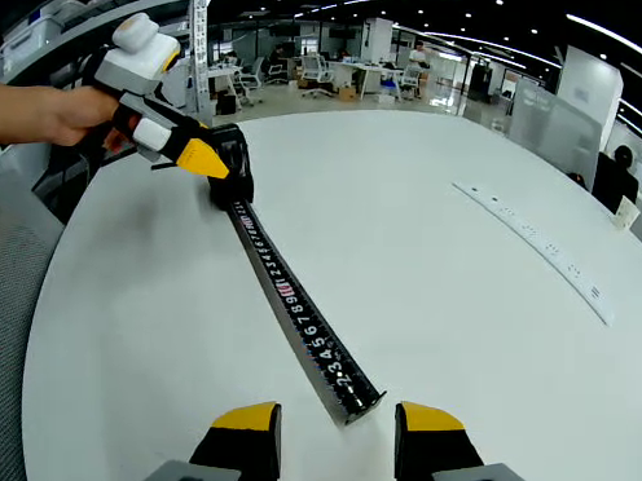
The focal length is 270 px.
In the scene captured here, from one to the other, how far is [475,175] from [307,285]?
0.375 metres

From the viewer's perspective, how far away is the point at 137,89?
18.8 cm

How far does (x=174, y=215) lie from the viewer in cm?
28.6

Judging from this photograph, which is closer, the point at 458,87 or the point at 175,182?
the point at 175,182

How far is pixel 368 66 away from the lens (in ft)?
13.510

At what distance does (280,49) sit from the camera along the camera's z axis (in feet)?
15.484

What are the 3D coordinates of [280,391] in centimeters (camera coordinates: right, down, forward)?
(-2.6, 9.0, 14.6)

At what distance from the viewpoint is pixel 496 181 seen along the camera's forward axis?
0.406 meters

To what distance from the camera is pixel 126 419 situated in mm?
116

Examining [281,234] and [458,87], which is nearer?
[281,234]

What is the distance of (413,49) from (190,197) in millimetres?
6025

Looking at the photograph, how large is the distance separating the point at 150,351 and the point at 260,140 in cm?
40.7

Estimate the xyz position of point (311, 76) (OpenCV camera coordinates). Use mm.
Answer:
(-225, -3068, 4464)

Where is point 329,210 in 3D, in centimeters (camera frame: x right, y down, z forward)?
(0.9, -3.3, 29.4)

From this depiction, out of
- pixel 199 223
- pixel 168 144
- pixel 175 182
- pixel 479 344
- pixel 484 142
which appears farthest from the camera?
pixel 484 142

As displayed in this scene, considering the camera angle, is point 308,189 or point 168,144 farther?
point 308,189

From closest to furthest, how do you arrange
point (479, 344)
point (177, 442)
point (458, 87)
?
point (177, 442), point (479, 344), point (458, 87)

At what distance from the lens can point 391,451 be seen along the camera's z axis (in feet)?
0.382

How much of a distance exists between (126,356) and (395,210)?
29.8 centimetres

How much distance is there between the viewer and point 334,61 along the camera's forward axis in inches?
174.99

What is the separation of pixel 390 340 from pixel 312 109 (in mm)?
3971

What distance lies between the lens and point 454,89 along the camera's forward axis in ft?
14.709

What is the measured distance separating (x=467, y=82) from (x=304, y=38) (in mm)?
3482
